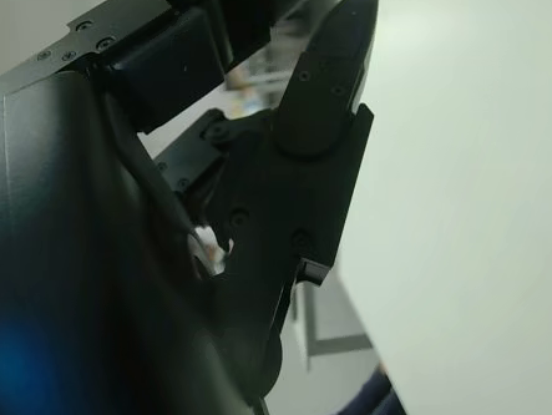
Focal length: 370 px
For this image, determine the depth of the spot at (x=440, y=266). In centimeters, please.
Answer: It's 41.5cm away.
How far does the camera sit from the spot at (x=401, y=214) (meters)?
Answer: It's roughly 0.471m from the lens.
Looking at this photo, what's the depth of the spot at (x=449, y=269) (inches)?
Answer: 15.9in or so.
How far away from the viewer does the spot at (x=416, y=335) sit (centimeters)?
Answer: Close to 51.2cm.
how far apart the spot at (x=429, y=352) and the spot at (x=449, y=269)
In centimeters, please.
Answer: Around 14.1cm, point to point.
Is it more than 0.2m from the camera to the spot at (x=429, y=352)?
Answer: Yes
